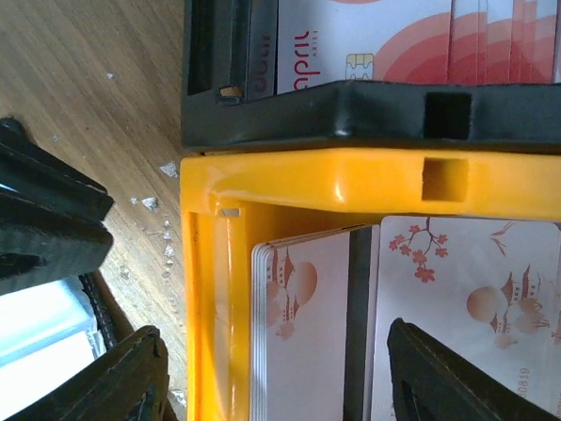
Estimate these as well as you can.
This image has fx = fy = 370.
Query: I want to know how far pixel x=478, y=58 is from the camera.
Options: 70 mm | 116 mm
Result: 116 mm
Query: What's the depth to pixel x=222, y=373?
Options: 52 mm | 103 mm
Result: 103 mm
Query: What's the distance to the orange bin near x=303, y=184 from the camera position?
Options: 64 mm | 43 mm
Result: 64 mm
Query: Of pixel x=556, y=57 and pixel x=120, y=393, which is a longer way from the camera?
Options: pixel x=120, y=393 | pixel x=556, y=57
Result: pixel x=556, y=57
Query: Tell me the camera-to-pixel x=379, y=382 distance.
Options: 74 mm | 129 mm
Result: 129 mm
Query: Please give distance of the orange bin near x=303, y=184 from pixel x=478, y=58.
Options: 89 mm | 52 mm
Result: 89 mm
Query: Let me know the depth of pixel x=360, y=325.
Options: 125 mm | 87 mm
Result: 125 mm
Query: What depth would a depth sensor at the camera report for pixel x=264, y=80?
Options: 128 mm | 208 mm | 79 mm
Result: 128 mm
